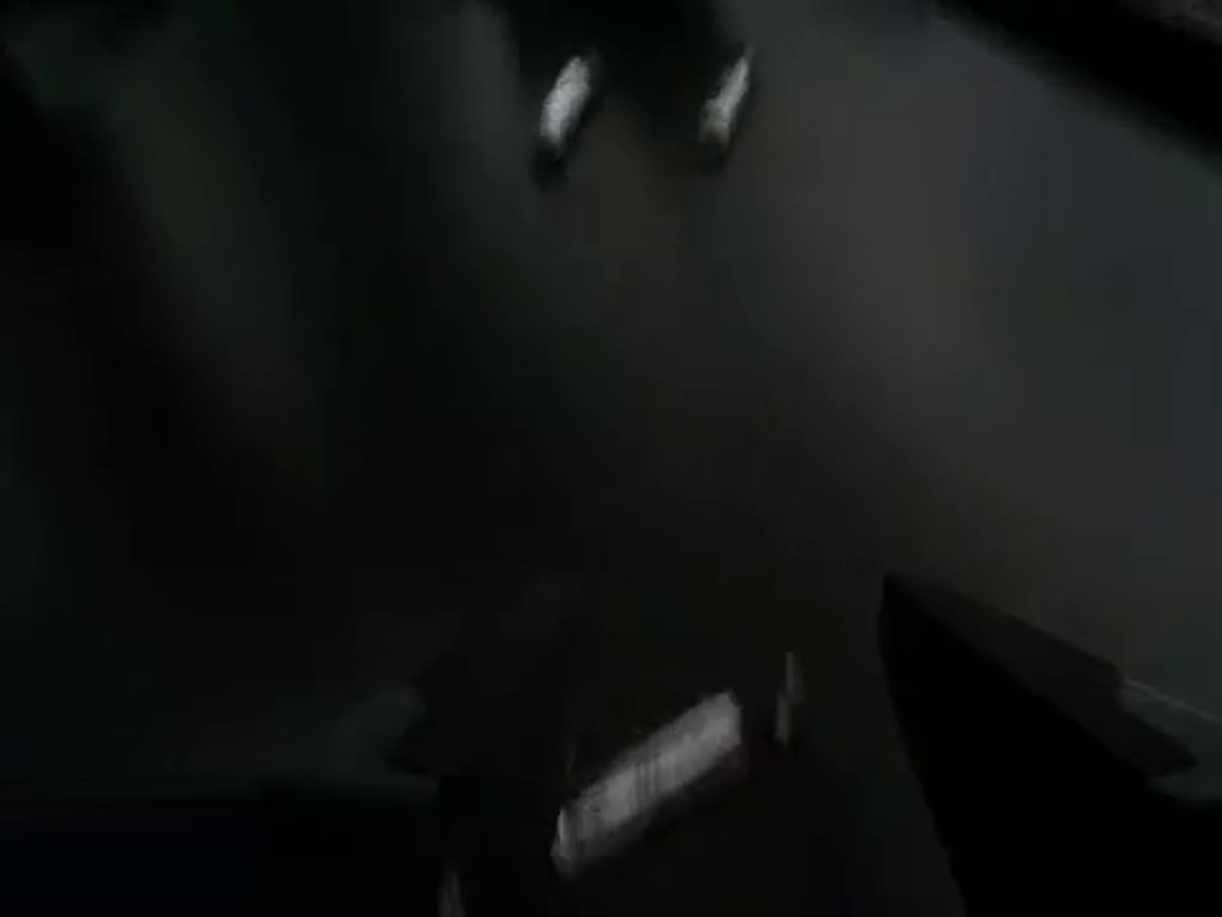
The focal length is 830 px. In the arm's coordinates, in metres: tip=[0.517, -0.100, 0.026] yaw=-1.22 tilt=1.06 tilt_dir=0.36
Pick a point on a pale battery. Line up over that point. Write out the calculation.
Pale battery: pixel (647, 775)
Going straight down, the gripper lands at: (715, 698)
Error right in the picture: about -0.011 m
Error up in the picture: about -0.012 m
Picture right, in the arm's axes = (cos(yaw), sin(yaw)) = (cos(-1.22), sin(-1.22)) = (0.344, -0.939)
Picture up, in the arm's axes = (-sin(yaw), cos(yaw)) = (0.939, 0.344)
Move = error right * picture right + error up * picture up = -0.011 * (0.344, -0.939) + (-0.012) * (0.939, 0.344) = (-0.015, 0.006) m
New position = tip + move = (0.517, -0.100) + (-0.015, 0.006) = (0.502, -0.094) m
Length of the move = sqrt((-0.015)^2 + 0.006^2) = 0.016 m
Lined up before moving (within 0.02 m)? 0.016 < 0.02, so yes
